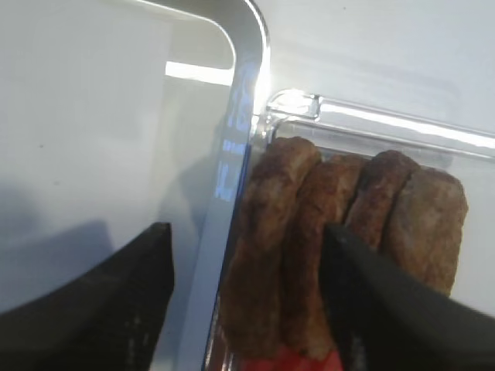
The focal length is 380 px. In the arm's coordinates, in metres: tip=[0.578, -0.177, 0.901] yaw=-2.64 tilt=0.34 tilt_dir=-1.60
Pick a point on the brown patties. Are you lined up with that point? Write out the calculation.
Brown patties: at (309, 233)
Spot straight below the gripper: (248, 251)
Offset right in the picture: about 0.025 m
Offset up in the picture: about 0.002 m
Picture right, in the arm's axes = (cos(yaw), sin(yaw)) = (cos(-2.64), sin(-2.64)) = (-0.877, -0.481)
Picture up, in the arm's axes = (-sin(yaw), cos(yaw)) = (0.481, -0.877)
Move = offset right * picture right + offset up * picture up = 0.025 * (-0.877, -0.481) + 0.002 * (0.481, -0.877) = (-0.021, -0.014) m
Target = tip + move = (0.578, -0.177) + (-0.021, -0.014) = (0.557, -0.191) m
Length of the move = sqrt((-0.021)^2 + (-0.014)^2) = 0.025 m
Lined up (within 0.02 m)? 0.025 >= 0.02, so no
